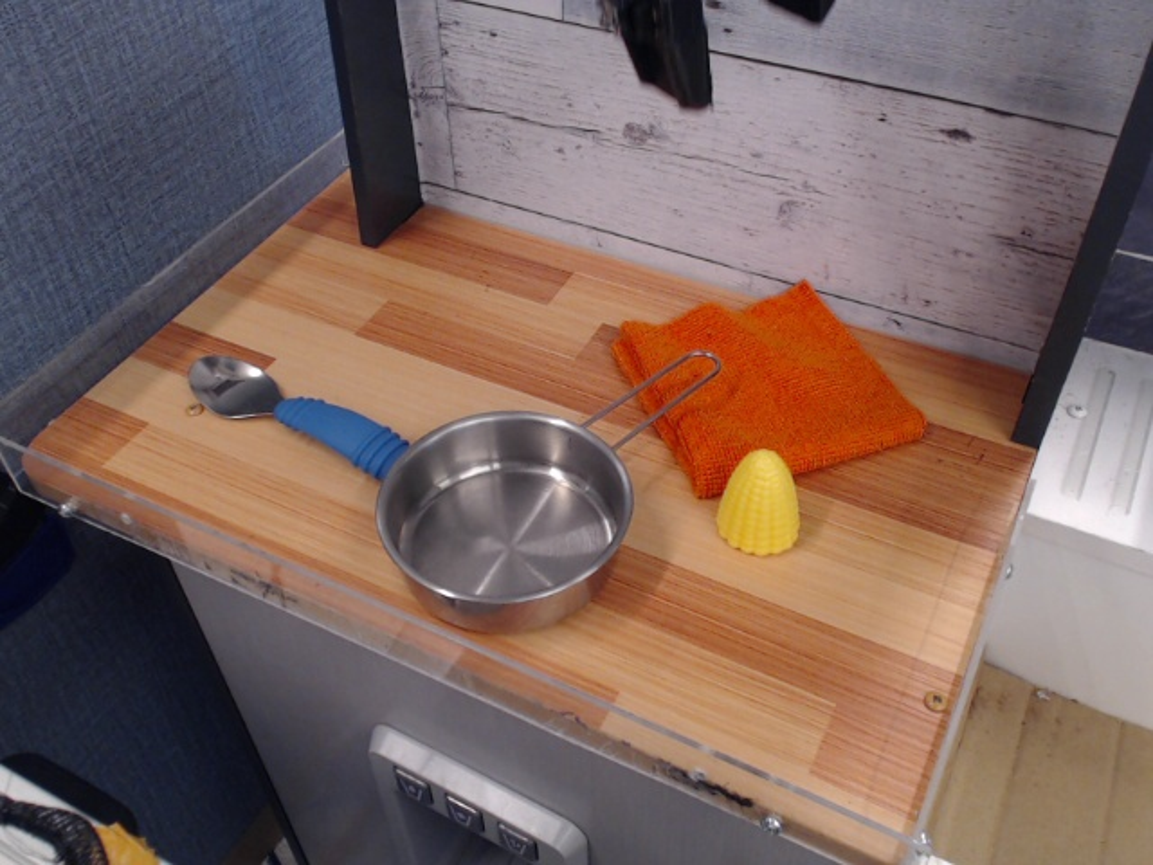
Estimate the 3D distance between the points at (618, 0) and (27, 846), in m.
0.275
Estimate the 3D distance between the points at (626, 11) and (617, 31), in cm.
0.8
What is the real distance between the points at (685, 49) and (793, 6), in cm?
6.8
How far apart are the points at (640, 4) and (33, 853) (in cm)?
27.9
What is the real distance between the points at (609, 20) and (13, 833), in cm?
27.2
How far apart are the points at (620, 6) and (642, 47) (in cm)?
3.5
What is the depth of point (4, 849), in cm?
25.6
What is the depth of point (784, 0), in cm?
38.4
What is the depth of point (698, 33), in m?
0.337
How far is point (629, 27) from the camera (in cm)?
33.1
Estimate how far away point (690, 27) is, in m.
0.334
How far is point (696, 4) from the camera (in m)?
0.330
